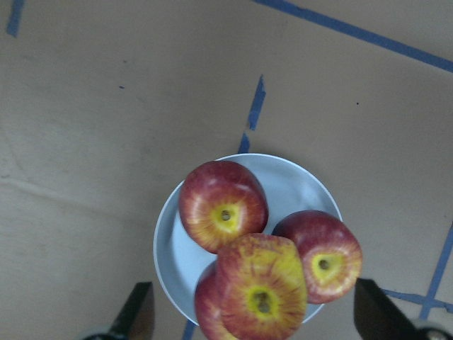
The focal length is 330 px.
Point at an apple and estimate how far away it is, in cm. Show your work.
Pixel: (329, 249)
Endpoints: (301, 211), (345, 294)
Apparent span = sqrt((345 - 301)**2 + (294 - 211)**2) = 94 px
True span ~ 7.4 cm
Depth = focal length * true span / apparent span = 330 * 7.4 / 94 = 26.0 cm
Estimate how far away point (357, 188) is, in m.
0.325
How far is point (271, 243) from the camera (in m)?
0.223
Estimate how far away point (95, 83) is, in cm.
30.2
